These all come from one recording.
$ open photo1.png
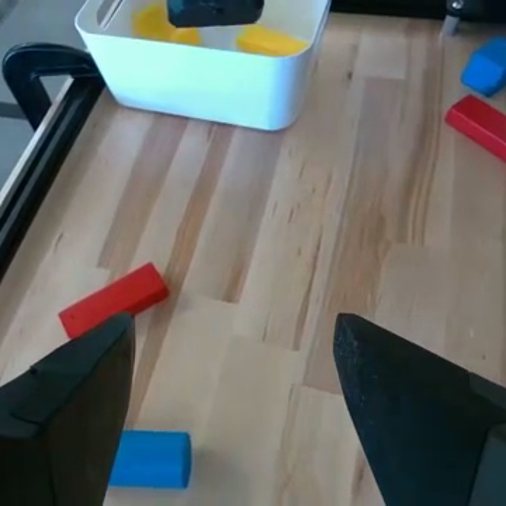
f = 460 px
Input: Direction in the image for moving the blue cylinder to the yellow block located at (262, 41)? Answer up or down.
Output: up
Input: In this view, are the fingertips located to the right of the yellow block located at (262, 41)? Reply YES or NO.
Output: NO
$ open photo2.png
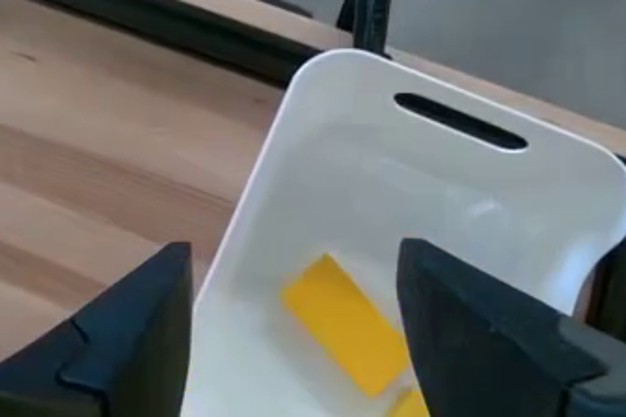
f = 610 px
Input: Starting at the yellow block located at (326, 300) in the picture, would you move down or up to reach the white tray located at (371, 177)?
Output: up
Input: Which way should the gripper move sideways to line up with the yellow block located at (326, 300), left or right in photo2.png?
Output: right
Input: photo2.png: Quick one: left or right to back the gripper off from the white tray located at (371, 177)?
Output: left
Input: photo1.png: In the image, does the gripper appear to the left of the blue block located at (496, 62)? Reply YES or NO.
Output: YES
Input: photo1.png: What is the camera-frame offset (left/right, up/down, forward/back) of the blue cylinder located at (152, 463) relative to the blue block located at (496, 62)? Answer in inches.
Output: left: 10.5 inches, down: 10.7 inches, back: 4.4 inches
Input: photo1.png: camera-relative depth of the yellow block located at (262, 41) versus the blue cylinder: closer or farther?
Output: farther
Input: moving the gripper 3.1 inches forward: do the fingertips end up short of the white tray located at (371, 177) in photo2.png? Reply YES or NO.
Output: YES
